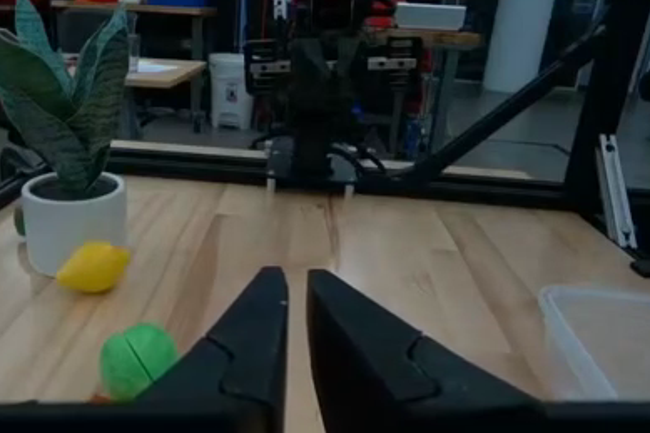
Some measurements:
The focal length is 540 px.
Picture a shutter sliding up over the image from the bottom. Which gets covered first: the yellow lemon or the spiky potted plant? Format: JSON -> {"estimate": "the yellow lemon"}
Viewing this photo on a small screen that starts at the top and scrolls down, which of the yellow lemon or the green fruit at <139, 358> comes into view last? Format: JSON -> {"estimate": "the green fruit"}
